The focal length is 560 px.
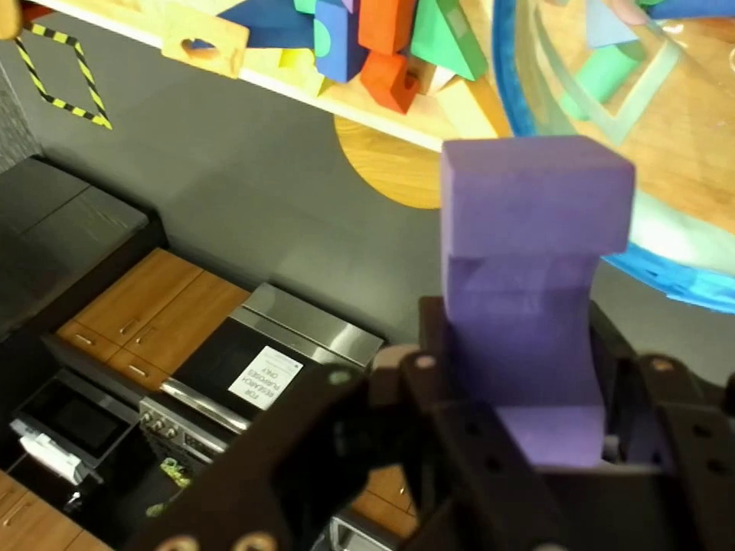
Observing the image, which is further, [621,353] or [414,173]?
[414,173]

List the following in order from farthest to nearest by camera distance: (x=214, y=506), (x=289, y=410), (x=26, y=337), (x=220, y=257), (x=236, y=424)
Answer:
(x=220, y=257) > (x=26, y=337) > (x=236, y=424) > (x=289, y=410) > (x=214, y=506)

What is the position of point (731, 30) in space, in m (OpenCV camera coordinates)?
(0.249, -0.168, 0.368)

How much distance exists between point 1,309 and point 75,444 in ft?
2.398

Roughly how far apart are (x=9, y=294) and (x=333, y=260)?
1566 mm

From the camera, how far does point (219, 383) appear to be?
262.8cm

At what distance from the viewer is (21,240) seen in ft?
10.171

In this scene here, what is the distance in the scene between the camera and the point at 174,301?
303.6cm

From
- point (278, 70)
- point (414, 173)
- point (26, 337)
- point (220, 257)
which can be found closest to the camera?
point (278, 70)

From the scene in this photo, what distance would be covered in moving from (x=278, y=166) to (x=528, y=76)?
2281 millimetres

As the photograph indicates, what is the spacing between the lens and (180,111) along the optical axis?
8.610ft

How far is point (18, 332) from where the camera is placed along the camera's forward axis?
270.8cm

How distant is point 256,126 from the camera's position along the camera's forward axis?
240.3 cm

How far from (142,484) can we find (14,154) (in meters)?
2.356

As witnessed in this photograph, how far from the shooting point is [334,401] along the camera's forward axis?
110 mm

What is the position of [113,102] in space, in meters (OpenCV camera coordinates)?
(-1.240, -0.853, 2.871)

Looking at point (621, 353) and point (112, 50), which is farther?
point (112, 50)

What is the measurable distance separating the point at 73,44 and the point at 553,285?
10.579 ft

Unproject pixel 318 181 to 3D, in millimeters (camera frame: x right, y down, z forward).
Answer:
(-206, -397, 2397)

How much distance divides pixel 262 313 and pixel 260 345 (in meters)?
0.202

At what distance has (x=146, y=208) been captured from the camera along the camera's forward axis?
3.317m

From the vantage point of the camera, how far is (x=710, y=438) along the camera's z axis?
0.089m

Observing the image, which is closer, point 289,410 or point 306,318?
point 289,410
